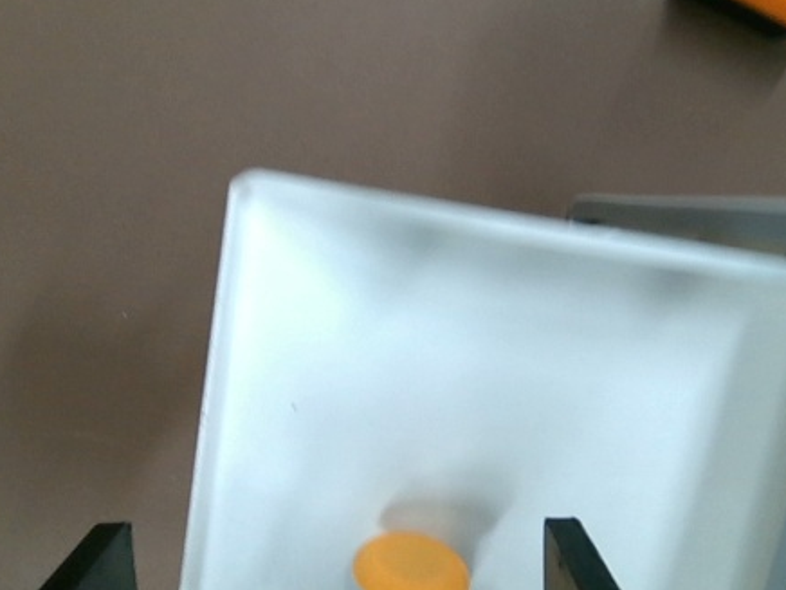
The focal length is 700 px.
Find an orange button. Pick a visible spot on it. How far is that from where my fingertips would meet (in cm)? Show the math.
Where the fingertips would meet: at (338, 533), depth ≈ 16.4 cm
Orange button: at (410, 574), depth ≈ 22.4 cm
Forward = object depth − fingertip depth = 22.4 − 16.4 = 6.0 cm
Right of the fingertips ≈ 1.9 cm
Down from the fingertips ≈ 3.6 cm
Distance = √(forward² + right² + down²) = √(6.0² + 1.9² + 3.6²) = 7.3 cm
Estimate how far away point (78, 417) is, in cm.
46.8
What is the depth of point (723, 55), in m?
0.42
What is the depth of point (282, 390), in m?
0.24
